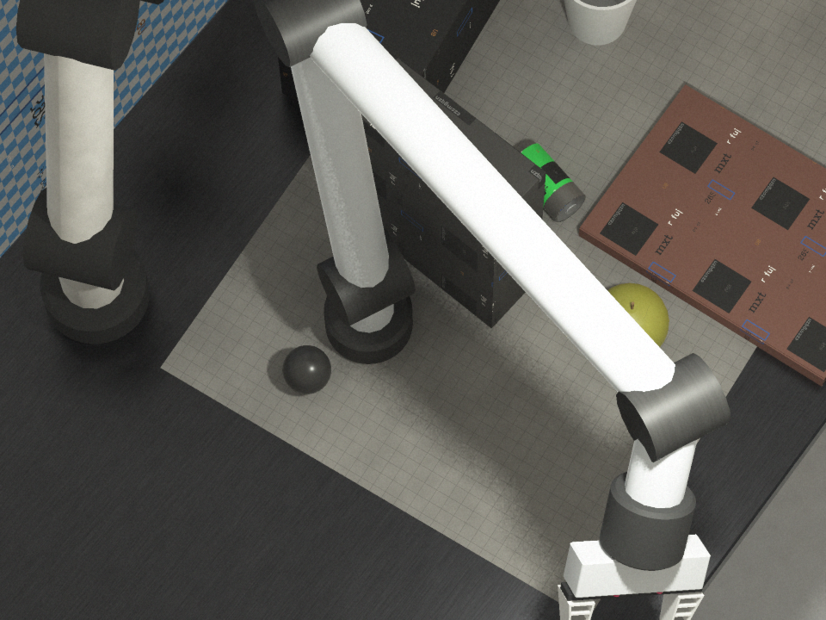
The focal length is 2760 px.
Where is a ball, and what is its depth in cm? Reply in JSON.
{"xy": [306, 369], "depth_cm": 222.4}
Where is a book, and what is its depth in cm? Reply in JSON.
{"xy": [725, 227], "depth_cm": 229.4}
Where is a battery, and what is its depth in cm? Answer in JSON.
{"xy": [557, 186], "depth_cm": 229.1}
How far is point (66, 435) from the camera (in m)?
2.25
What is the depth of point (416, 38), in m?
2.27
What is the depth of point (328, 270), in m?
2.17
